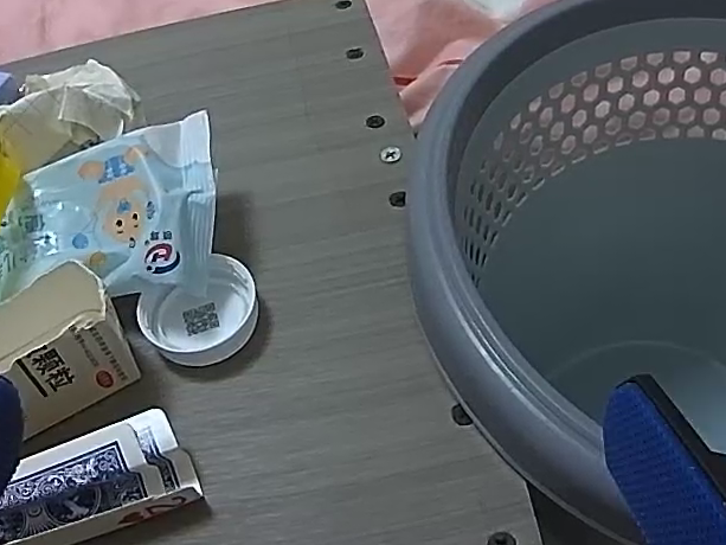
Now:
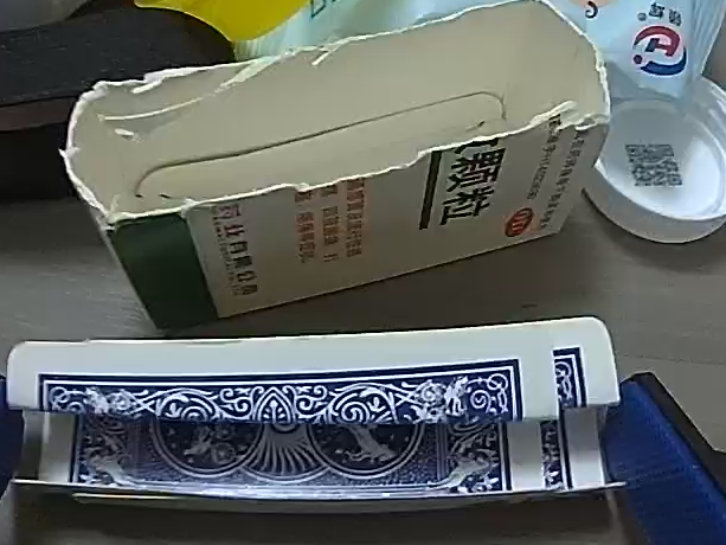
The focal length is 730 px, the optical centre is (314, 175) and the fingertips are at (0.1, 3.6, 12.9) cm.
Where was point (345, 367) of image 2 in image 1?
[36, 469]
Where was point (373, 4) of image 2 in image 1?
[12, 279]
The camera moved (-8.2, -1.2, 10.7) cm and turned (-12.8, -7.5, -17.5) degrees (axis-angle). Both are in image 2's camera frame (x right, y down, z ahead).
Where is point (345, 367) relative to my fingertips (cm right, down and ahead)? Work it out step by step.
Match in image 1: (36, 469)
Lens distortion: too large to triangulate
Estimated depth: about 10.3 cm
Right of the camera = (x - centre x) * depth / focal length = (345 - 314) * 10.3 / 730 = 0.4 cm
Down from the camera = (y - centre y) * depth / focal length = (367 - 175) * 10.3 / 730 = 2.7 cm
Offset = (right, down, depth) - fingertips = (0.4, 2.7, 10.3) - (0.1, 3.6, 12.9) = (0.3, -0.9, -2.6) cm
Between the fingers? maybe
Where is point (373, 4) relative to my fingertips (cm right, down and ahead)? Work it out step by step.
Match in image 1: (12, 279)
Lens distortion: too large to triangulate
Estimated depth: about 13.5 cm
Right of the camera = (x - centre x) * depth / focal length = (373 - 314) * 13.5 / 730 = 1.1 cm
Down from the camera = (y - centre y) * depth / focal length = (4 - 175) * 13.5 / 730 = -3.2 cm
Offset = (right, down, depth) - fingertips = (1.1, -3.2, 13.5) - (0.1, 3.6, 12.9) = (1.0, -6.8, 0.6) cm
Between the fingers? no
